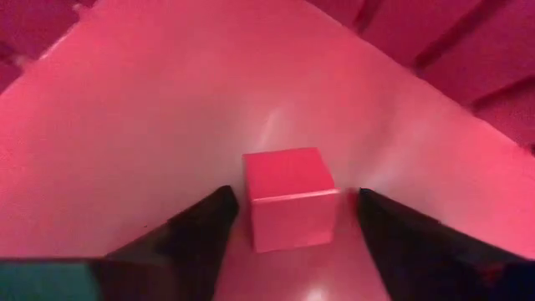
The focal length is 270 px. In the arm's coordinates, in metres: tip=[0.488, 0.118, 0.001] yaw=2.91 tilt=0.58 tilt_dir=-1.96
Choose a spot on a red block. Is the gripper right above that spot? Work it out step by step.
Red block: pixel (294, 196)
Where the gripper would land: (294, 200)
Error right in the image ≈ -0.004 m
Error up in the image ≈ 0.000 m
Image right, in the arm's axes = (cos(yaw), sin(yaw)) = (cos(2.91), sin(2.91)) = (-0.973, 0.230)
Image up, in the arm's axes = (-sin(yaw), cos(yaw)) = (-0.230, -0.973)
Move = error right × image right + error up × image up = -0.004 × (-0.973, 0.230) + 0.000 × (-0.230, -0.973) = (0.004, -0.001) m
Target = tip + move = (0.488, 0.118) + (0.004, -0.001) = (0.492, 0.117) m
Length of the move = √(0.004² + (-0.001)²) = 0.004 m
Lined up (within 0.02 m)? 0.004 < 0.02, so yes
